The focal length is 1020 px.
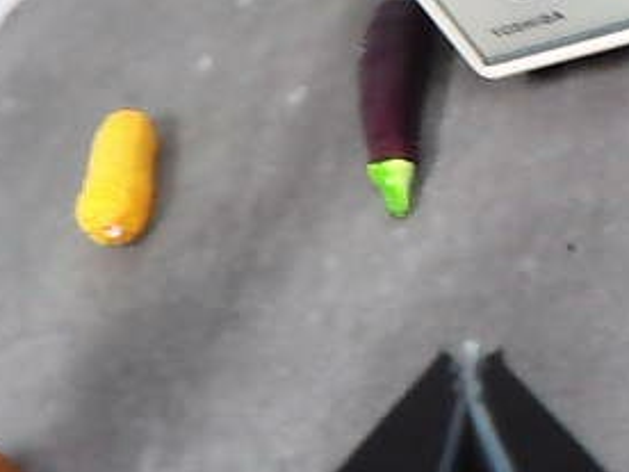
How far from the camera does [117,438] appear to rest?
0.60m

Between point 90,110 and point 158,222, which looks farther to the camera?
point 90,110

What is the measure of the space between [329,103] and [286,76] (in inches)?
2.60

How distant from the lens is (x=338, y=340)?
531 mm

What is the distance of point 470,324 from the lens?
0.48 metres

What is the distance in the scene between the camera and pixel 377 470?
0.10m

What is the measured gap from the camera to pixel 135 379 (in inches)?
24.47

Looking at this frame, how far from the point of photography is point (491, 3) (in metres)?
0.49

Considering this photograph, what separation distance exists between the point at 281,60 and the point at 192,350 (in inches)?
9.27

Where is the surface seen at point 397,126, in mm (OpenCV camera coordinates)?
(46, -61, 571)

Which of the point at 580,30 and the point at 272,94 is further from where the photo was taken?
the point at 272,94

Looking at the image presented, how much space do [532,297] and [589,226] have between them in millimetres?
43

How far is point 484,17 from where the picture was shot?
0.50 metres

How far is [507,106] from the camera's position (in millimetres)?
552

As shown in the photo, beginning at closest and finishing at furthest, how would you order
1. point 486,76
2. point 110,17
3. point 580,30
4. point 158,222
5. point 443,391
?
1. point 443,391
2. point 580,30
3. point 486,76
4. point 158,222
5. point 110,17

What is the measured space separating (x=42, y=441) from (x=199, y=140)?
0.737 ft

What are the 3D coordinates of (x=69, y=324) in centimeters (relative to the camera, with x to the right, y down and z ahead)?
(-15.5, 5.6, 70.4)
